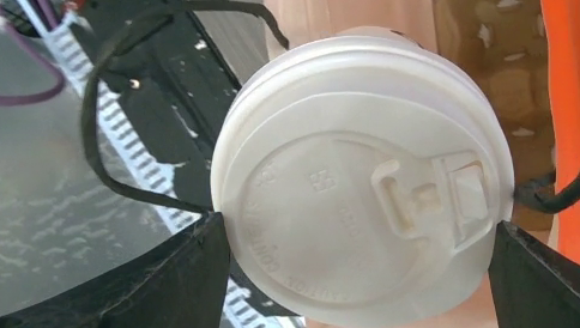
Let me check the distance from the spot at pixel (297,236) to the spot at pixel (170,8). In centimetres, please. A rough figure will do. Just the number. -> 40
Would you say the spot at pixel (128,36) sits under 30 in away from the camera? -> Yes
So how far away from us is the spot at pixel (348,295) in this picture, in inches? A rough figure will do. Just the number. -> 6
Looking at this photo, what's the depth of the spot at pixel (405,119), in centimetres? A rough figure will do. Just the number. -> 12
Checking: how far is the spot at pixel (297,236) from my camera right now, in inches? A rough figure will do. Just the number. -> 6
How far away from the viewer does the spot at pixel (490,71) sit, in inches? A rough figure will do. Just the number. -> 17
